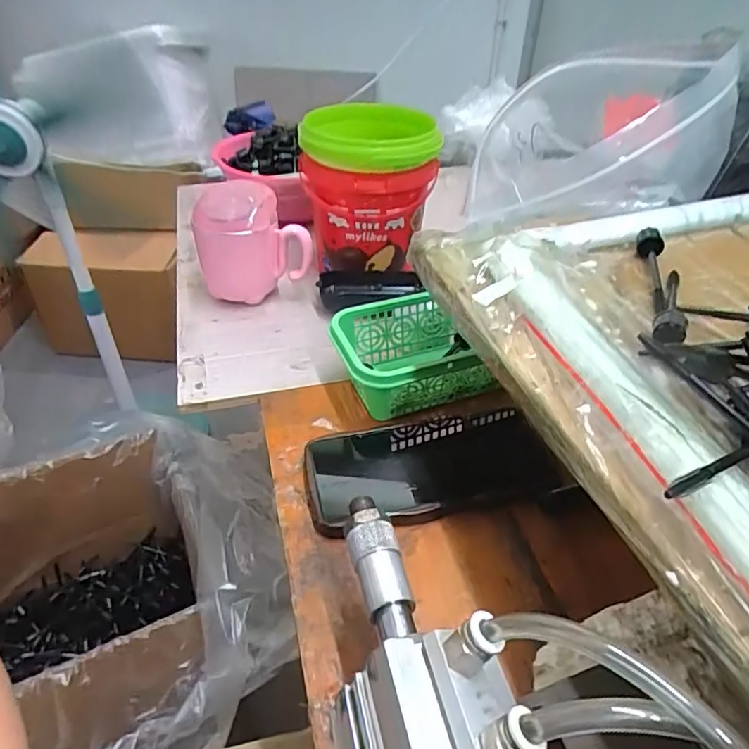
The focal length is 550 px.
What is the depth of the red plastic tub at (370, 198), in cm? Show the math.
Endpoints: (370, 103), (370, 270)
Real size ≈ 16.8 cm
Size in pixels = 270 − 103 = 167 px
Distance from the camera = focal length × real size ÷ size in pixels = 550 × 16.8 ÷ 167 = 55.3 cm
